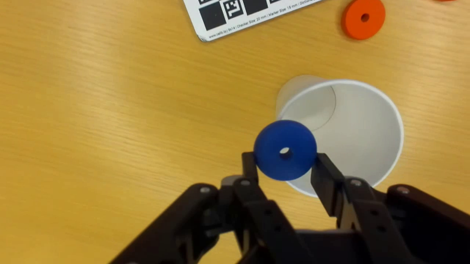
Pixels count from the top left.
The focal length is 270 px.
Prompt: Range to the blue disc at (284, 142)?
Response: Roughly 6.2 inches.

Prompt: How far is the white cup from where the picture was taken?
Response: Somewhere near 10.4 inches.

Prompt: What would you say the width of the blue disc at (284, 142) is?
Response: The blue disc at (284, 142): about 1.5 inches.

